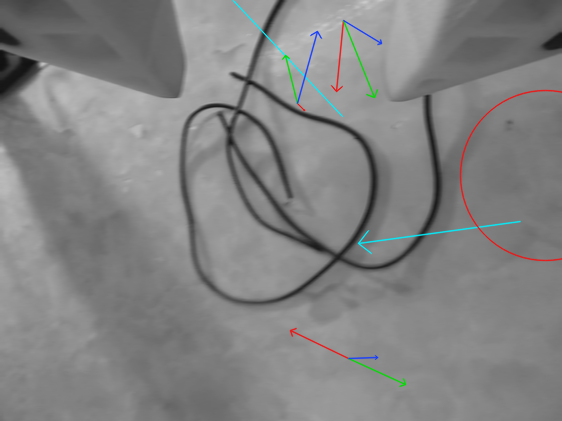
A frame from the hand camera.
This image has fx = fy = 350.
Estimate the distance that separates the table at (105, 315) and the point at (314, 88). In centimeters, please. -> 31.5 cm
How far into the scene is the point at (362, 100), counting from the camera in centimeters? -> 21.2 cm
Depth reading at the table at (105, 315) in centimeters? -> 36.2 cm
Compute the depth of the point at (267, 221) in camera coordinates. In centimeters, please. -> 25.5 cm
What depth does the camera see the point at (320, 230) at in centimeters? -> 23.8 cm
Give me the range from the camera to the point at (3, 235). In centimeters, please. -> 42.7 cm
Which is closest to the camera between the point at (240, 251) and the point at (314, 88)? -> the point at (314, 88)
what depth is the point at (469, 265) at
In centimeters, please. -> 20.0 cm
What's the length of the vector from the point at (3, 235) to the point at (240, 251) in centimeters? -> 35.4 cm
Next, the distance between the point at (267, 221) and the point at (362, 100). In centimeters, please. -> 10.7 cm
